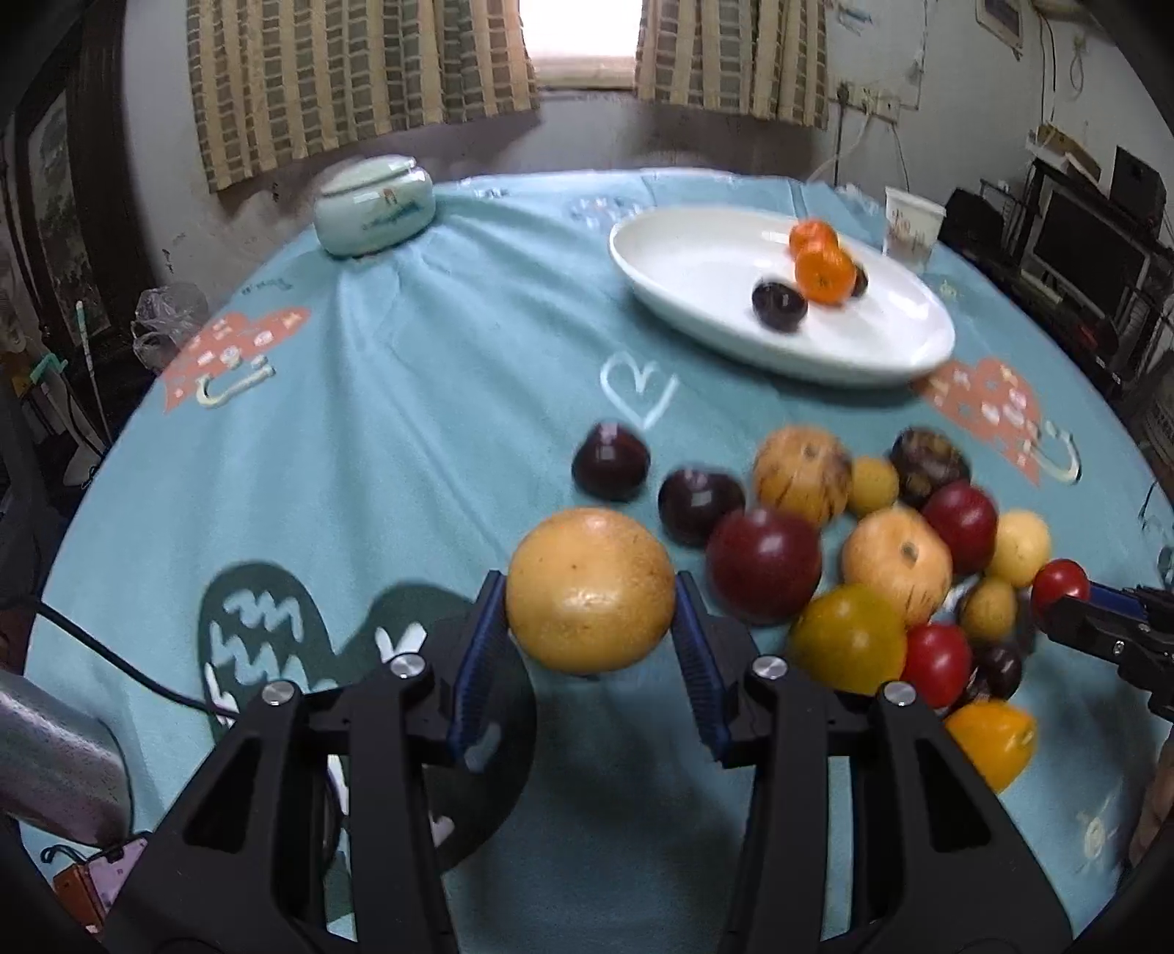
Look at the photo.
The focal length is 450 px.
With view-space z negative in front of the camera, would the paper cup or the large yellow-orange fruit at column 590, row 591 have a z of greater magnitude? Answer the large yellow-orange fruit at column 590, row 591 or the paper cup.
the paper cup
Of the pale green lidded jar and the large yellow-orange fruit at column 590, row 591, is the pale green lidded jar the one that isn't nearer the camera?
yes
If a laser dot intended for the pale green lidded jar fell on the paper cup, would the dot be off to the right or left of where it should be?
right
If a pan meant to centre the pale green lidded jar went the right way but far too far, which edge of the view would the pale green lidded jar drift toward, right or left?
right
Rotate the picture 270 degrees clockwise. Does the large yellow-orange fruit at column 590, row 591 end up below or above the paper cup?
below
